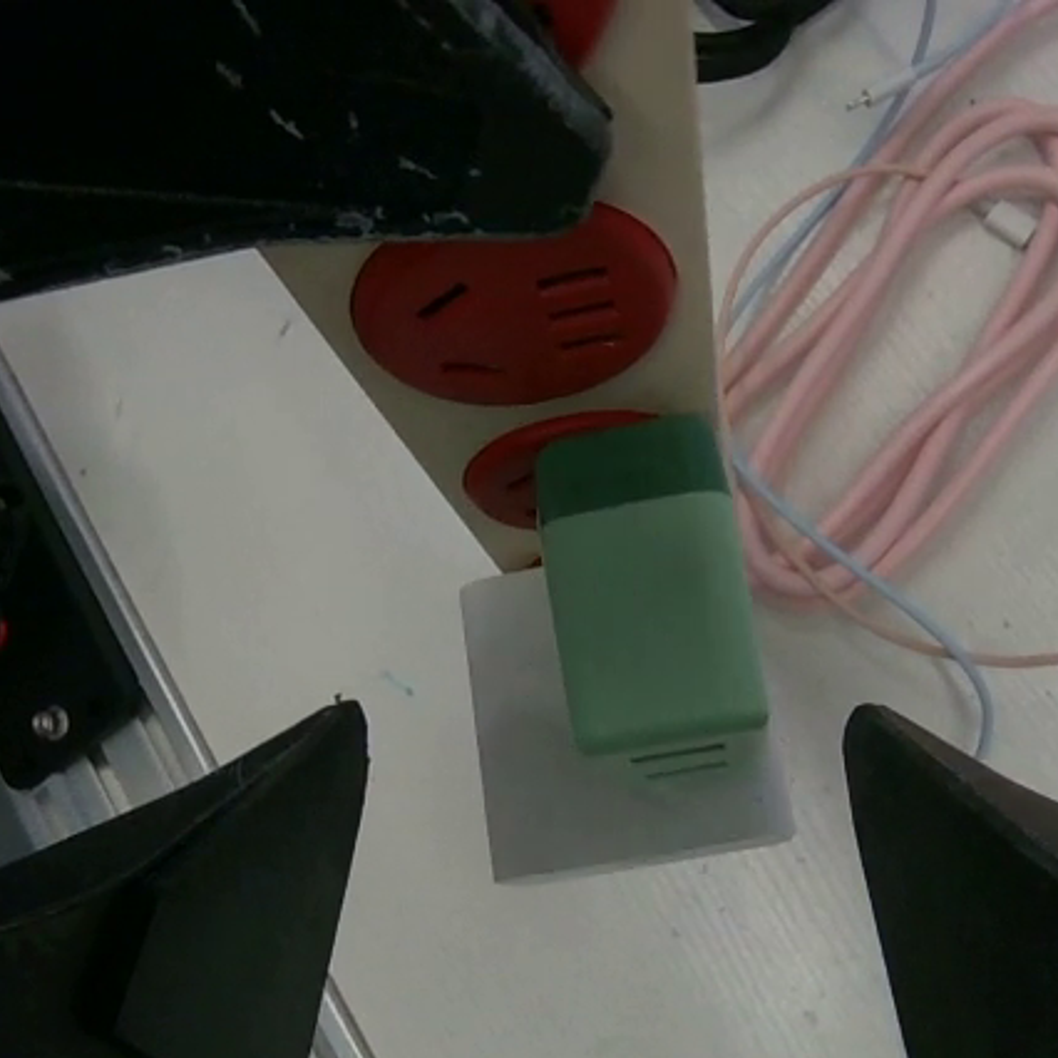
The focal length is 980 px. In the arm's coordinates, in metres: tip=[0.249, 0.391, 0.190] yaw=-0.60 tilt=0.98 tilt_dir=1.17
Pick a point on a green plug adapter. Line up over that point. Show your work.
Green plug adapter: pixel (646, 577)
Going straight down, the gripper lands at: (604, 729)
Gap right in the image ≈ 0.012 m
Gap up in the image ≈ 0.020 m
Image right, in the arm's axes = (cos(yaw), sin(yaw)) = (cos(-0.60), sin(-0.60)) = (0.825, -0.565)
Image up, in the arm's axes = (-sin(yaw), cos(yaw)) = (0.565, 0.825)
Move = gap right × image right + gap up × image up = 0.012 × (0.825, -0.565) + 0.020 × (0.565, 0.825) = (0.021, 0.010) m
Goal = tip + move = (0.249, 0.391) + (0.021, 0.010) = (0.270, 0.401) m
Length of the move = √(0.021² + 0.010²) = 0.023 m
Lined up to begin with (within 0.02 m)? 0.023 ≥ 0.02, so no
